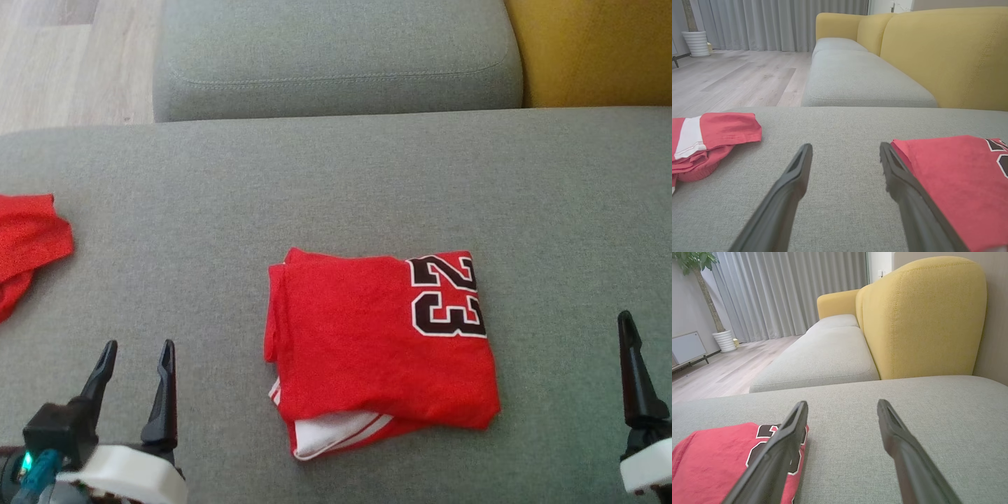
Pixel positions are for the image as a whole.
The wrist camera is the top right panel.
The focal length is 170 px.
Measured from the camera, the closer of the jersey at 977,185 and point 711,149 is the jersey at 977,185.
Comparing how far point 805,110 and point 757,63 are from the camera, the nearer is point 805,110.
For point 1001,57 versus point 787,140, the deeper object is point 1001,57.
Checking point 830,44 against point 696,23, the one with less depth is point 830,44.
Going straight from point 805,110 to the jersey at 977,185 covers 39.2 cm.
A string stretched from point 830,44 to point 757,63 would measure 133.0 cm.
